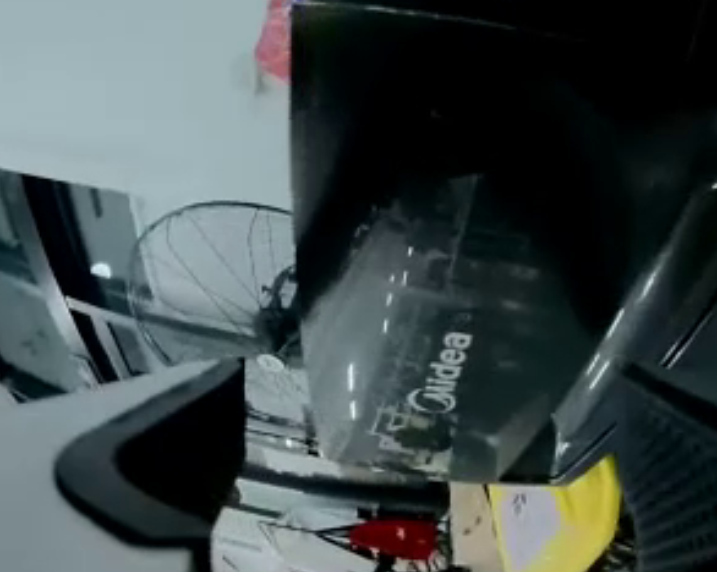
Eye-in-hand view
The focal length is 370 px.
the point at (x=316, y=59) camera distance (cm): 6.2
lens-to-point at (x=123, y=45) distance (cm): 79.4
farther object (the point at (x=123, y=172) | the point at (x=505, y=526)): point at (x=123, y=172)
